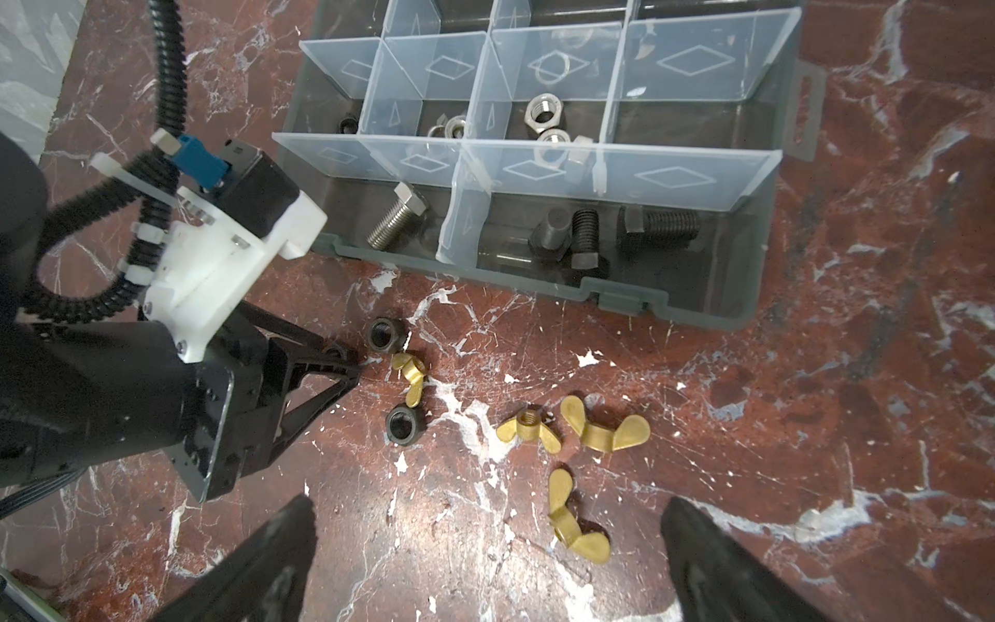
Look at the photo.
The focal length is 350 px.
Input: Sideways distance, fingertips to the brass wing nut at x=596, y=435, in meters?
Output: Maybe 0.063m right.
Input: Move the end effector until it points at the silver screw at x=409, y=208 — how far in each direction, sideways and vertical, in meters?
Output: Move the gripper 0.049m left and 0.039m up.
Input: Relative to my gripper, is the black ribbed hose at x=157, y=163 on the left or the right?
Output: Easy: left.
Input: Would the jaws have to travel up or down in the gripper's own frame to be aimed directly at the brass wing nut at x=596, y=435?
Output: It's down in the gripper's frame.
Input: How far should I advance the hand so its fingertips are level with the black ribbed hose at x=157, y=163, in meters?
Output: That'd be 0.084m.
